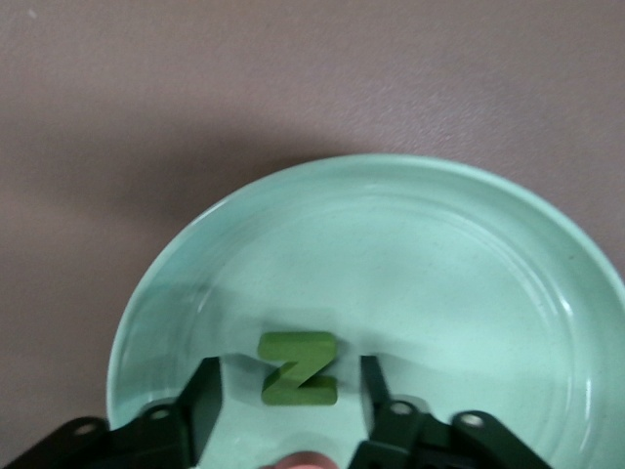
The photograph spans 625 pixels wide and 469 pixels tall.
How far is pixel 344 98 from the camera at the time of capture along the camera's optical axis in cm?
13.9

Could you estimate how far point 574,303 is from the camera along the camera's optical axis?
5.64 inches

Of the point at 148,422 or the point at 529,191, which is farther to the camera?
the point at 529,191

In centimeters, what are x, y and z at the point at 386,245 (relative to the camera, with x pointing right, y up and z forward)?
(2.8, -0.4, 14.8)

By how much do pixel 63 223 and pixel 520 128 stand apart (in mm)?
181

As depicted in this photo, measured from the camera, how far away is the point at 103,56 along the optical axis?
13.6 centimetres

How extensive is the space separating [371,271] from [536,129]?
8.2cm

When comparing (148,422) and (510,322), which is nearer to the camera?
(148,422)

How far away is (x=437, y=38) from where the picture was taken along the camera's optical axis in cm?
13.4

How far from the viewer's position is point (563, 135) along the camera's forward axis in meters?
0.141

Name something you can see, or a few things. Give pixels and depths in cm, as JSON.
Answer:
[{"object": "green plate", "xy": [450, 244], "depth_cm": 14.7}]

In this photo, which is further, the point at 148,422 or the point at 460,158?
the point at 460,158

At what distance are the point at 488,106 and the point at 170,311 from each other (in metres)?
0.143

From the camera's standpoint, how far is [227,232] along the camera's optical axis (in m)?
0.137

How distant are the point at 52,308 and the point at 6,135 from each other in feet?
0.233

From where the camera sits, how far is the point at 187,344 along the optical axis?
0.154 meters

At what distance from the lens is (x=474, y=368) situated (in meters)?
0.158

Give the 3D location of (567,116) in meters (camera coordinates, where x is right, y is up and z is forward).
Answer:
(0.094, 0.044, 0.139)
